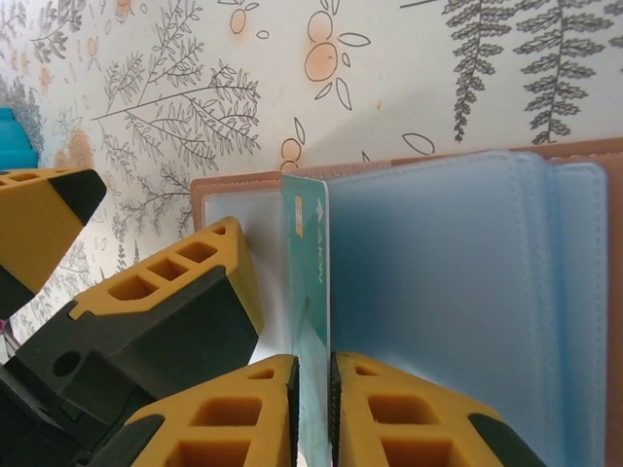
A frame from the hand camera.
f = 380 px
Query: Depth reading at the point at column 65, row 424? Use centimeters.
Result: I'd estimate 9.5 centimetres.
Query: How far does the point at column 98, row 225 lie from the point of view of this shot? Use centimeters.
Result: 25.9 centimetres.
Query: farther from camera: the point at column 538, row 393 than the point at column 216, row 369? (yes/no)
Result: no
Query: For the point at column 49, row 415 and the point at column 165, row 414, which is farther from the camera?
Result: The more distant is the point at column 49, row 415.
Query: How far from the camera would you say the point at column 533, row 350 is? Use centimeters.
Result: I'd estimate 8.2 centimetres.
Query: How far apart, point to point, are the point at column 65, row 424 and the point at column 165, row 414? Use centimeters.
Result: roughly 5.1 centimetres
